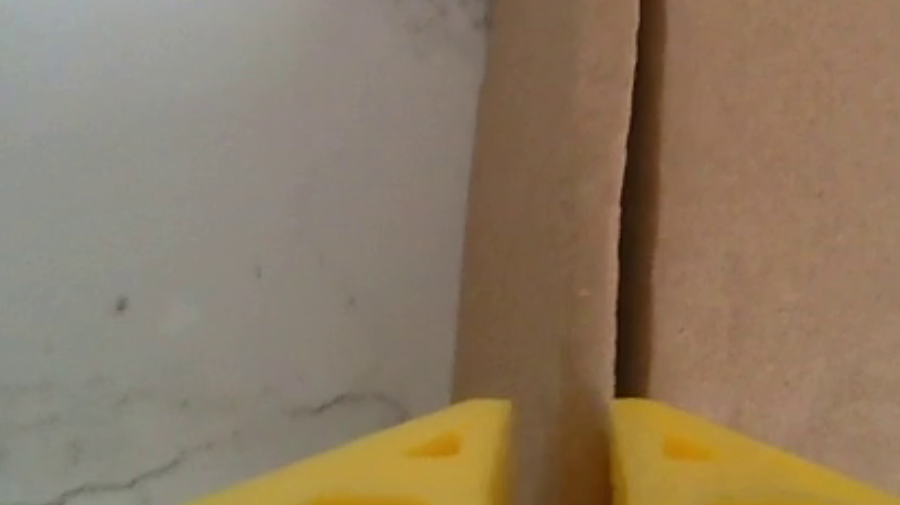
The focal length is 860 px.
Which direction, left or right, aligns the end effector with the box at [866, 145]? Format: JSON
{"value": "right"}

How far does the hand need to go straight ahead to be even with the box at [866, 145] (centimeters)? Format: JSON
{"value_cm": 4.6}

